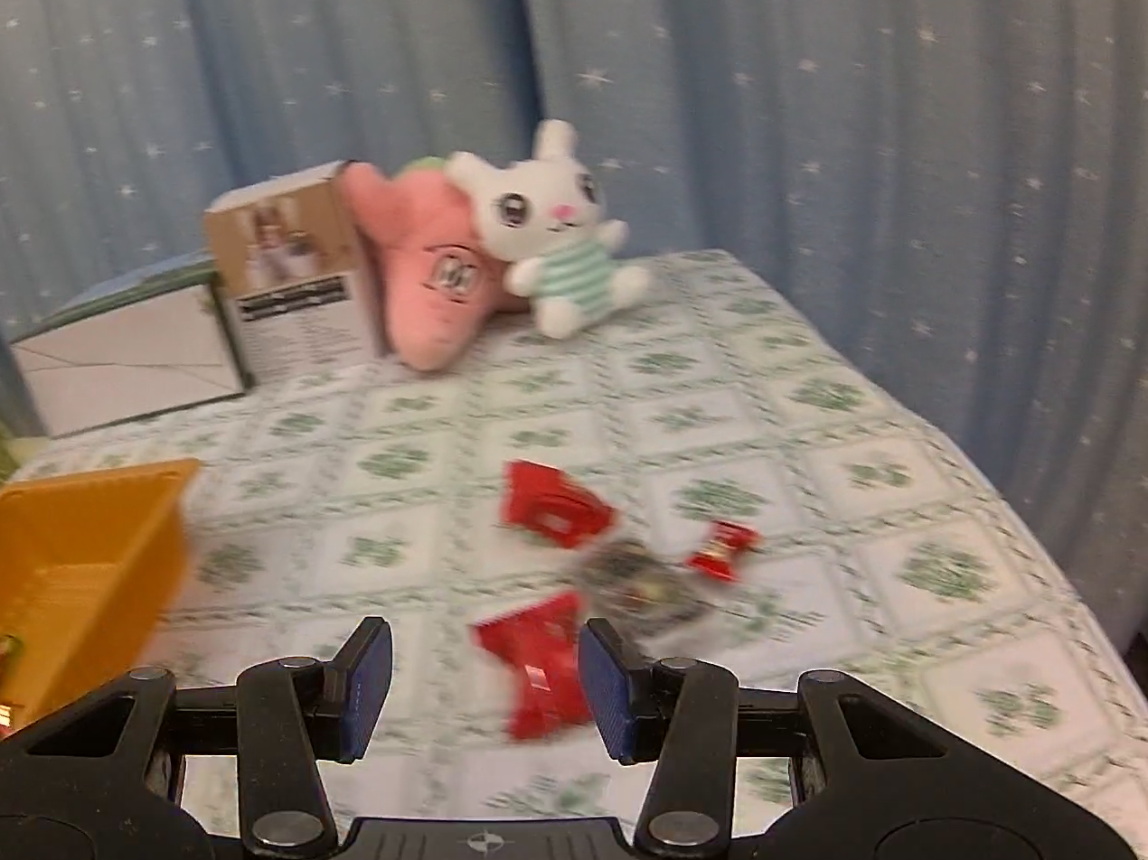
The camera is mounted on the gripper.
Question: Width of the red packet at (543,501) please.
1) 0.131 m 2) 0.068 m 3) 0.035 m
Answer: 3

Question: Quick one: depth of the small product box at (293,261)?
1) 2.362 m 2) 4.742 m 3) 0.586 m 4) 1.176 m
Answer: 3

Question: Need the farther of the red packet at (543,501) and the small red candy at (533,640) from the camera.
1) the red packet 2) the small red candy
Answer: 1

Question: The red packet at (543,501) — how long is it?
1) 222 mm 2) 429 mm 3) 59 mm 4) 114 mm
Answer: 3

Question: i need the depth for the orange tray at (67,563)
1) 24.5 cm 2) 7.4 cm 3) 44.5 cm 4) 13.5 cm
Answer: 3

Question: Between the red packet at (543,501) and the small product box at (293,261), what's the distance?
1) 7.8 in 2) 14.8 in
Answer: 2

